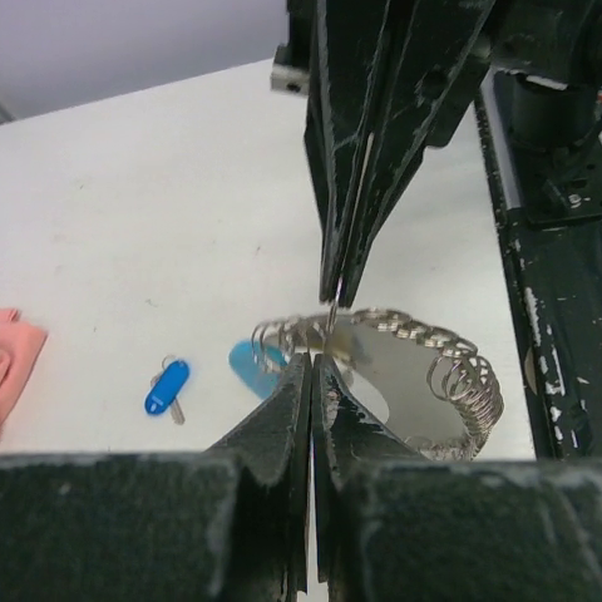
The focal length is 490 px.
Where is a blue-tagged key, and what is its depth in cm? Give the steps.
Pixel: (168, 383)
Edge pixels: (156, 414), (178, 360)
Apparent size = sqrt((178 - 156)^2 + (414 - 360)^2) = 58 px
True size ≈ 4.5 cm
Depth = focal length * true size / apparent size = 490 * 4.5 / 58 = 38.0 cm
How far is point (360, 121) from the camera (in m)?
0.15
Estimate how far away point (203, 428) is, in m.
0.36
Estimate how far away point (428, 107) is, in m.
0.14
